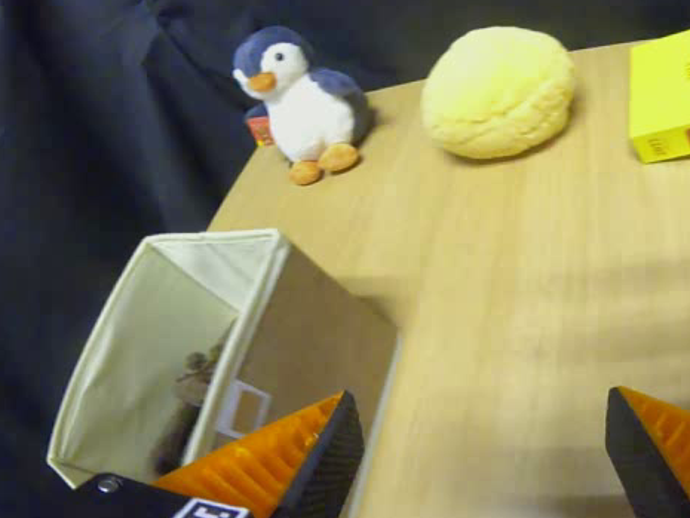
Does the gap between the lens and the yellow round cushion at x=497, y=91 exceed 800 millimeters? True or false? false
Could you estimate how far the plush penguin at x=297, y=103 is from the camera? Answer in a sentence. From the viewpoint of this photo, the plush penguin at x=297, y=103 is 591 millimeters away.
Give me the range from the camera to the tabletop at x=557, y=273. Answer in a sentence. The tabletop at x=557, y=273 lies at roughly 374 millimeters from the camera.
For this photo, is the spot at x=264, y=307 or the spot at x=631, y=12 closer to the camera? Answer in a sentence. Of the spot at x=264, y=307 and the spot at x=631, y=12, the shallower in depth is the spot at x=264, y=307.
The spot at x=334, y=386 and the spot at x=227, y=131: which one is nearer to the camera? Answer in a sentence. Comparing how far the spot at x=334, y=386 and the spot at x=227, y=131 are from the camera, the nearer is the spot at x=334, y=386.
Looking at this photo, what's the depth of the spot at x=527, y=448? Answer in a sentence. In camera coordinates, the spot at x=527, y=448 has a depth of 306 millimeters.
Give me the range from the camera to the spot at x=647, y=371. Answer in a sentence. The camera is separated from the spot at x=647, y=371 by 285 millimeters.
